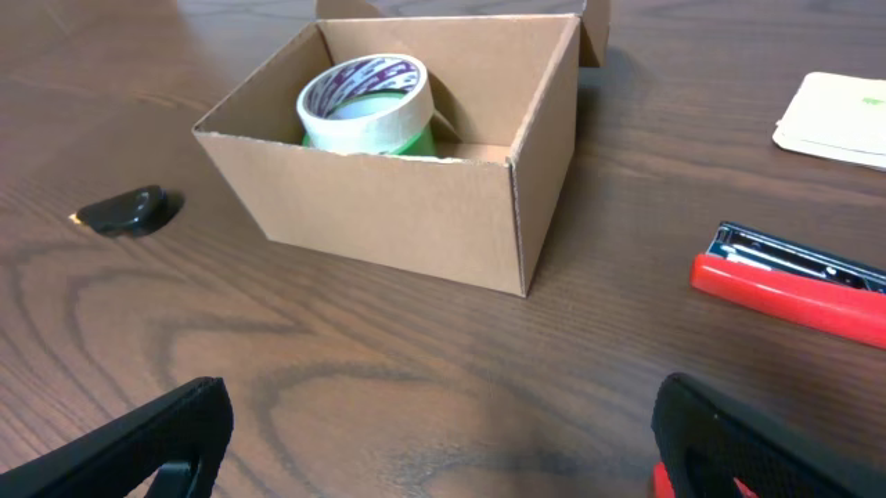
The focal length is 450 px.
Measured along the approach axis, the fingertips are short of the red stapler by 11.3 centimetres.
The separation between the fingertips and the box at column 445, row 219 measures 13.8 centimetres.
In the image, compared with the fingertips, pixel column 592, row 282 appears higher.
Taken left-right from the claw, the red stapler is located 16.8 centimetres right.
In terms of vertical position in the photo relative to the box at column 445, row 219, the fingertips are further down.
